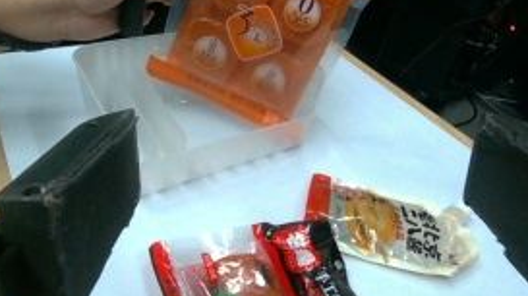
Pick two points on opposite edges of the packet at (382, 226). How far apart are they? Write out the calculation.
Physical size ≈ 16.1 cm
Edges: (306, 209), (476, 247)
Size in the image = sqrt((476 - 306)^2 + (247 - 209)^2) = 174 px
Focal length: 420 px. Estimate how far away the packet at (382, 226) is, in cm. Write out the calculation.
Distance = focal length * physical size / size in the image = 420 * 16.1 / 174 = 38.9 cm
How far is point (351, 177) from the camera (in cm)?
46.2
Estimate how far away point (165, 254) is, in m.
0.332
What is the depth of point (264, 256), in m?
0.342
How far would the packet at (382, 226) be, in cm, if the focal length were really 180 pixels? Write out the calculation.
Distance = focal length * physical size / size in the image = 180 * 16.1 / 174 = 16.7 cm
